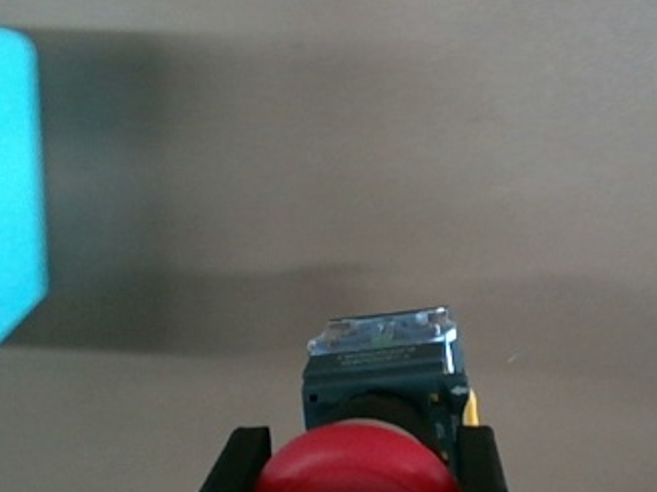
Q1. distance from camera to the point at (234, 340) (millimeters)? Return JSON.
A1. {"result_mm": 286}

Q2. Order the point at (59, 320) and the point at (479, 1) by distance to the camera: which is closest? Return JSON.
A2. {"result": "point at (479, 1)"}

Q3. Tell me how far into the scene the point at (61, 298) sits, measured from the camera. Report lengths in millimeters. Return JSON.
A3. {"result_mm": 289}

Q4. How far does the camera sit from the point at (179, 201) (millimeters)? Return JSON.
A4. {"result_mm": 274}

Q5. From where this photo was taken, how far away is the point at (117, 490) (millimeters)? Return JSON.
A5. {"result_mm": 310}

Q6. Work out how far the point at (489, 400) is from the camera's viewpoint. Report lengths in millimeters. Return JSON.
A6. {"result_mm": 282}

